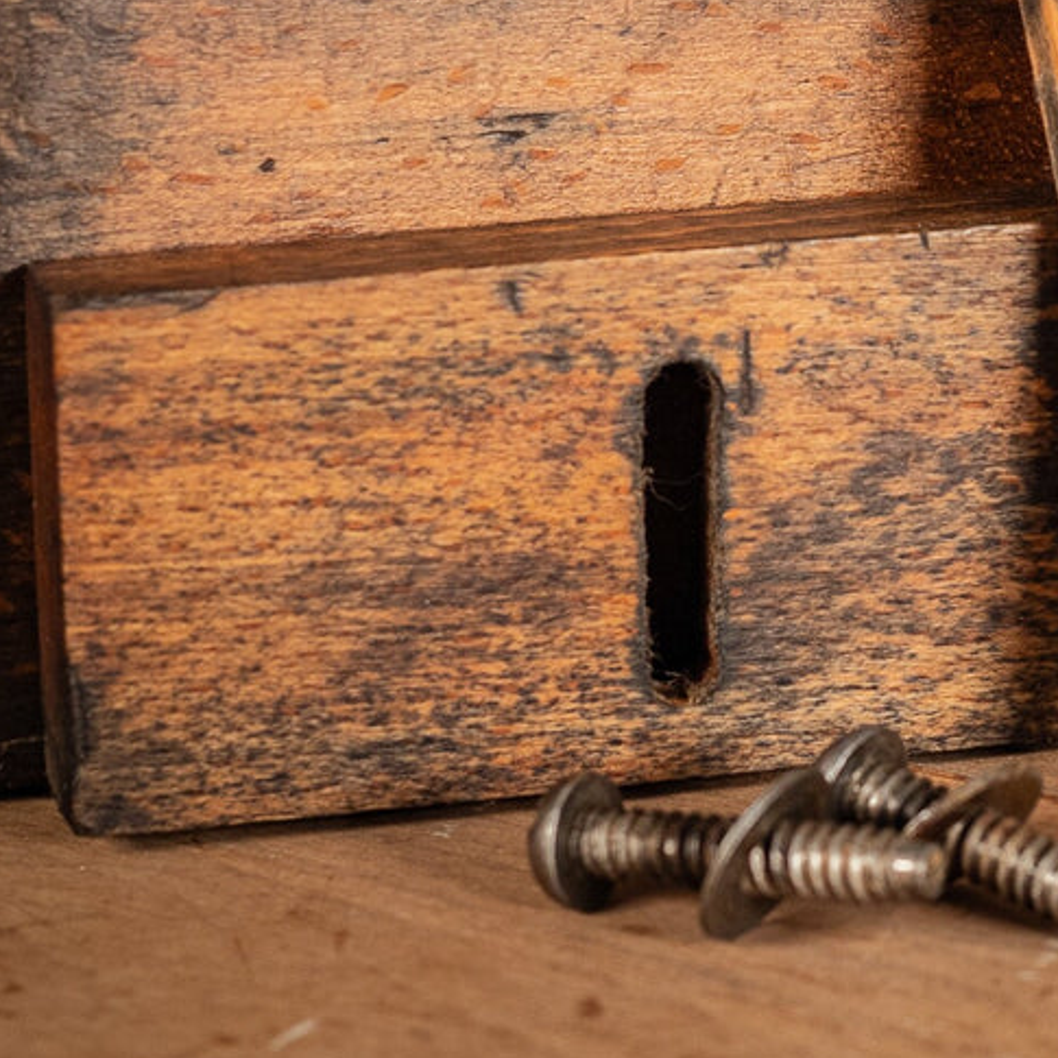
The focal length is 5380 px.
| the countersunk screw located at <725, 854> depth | 0.457 m |
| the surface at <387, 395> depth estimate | 0.481 m |
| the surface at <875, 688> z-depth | 0.501 m |
